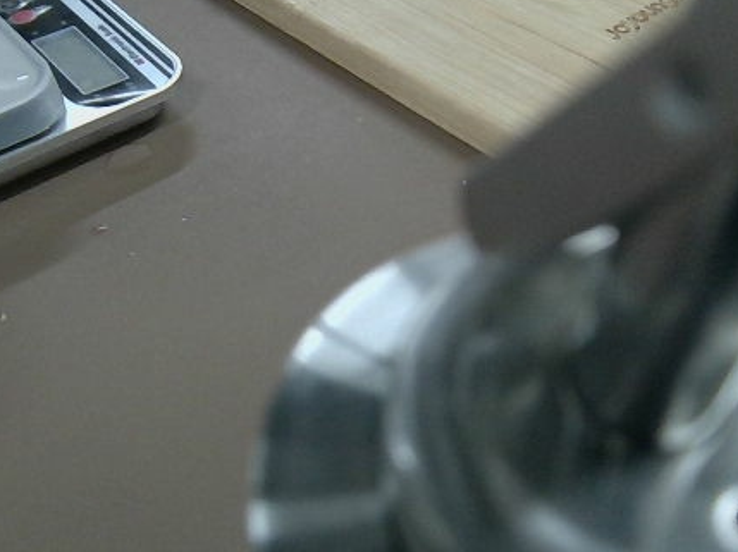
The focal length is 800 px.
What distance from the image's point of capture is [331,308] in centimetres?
26.0

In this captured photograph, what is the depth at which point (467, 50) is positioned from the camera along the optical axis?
0.36 m

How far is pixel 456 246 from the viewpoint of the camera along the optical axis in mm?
281

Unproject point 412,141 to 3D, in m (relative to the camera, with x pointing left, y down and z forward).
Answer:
(-0.018, -0.056, 0.339)

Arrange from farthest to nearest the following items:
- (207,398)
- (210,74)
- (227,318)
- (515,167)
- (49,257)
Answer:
(210,74) → (49,257) → (227,318) → (207,398) → (515,167)

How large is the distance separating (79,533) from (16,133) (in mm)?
161

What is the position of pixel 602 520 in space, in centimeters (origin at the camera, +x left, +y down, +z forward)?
(-4.1, 4.2, 13.7)

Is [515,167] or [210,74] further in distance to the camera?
[210,74]

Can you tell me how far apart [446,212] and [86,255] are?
0.450 ft

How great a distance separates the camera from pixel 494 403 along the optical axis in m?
0.15

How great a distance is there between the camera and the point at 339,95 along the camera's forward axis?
363mm

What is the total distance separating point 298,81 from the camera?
371mm

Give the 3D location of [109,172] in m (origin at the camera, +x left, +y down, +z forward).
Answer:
(0.108, -0.043, 0.329)

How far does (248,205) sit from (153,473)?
0.12 metres

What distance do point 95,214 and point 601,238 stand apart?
0.23 meters

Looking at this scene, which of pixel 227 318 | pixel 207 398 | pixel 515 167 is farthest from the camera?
pixel 227 318

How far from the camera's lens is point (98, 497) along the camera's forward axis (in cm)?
22.9

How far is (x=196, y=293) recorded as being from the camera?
0.28 meters

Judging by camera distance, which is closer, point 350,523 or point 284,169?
point 350,523

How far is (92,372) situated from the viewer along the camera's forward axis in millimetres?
260

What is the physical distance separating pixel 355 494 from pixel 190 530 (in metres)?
0.08

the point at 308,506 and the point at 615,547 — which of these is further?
the point at 308,506

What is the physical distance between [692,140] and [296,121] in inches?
10.54
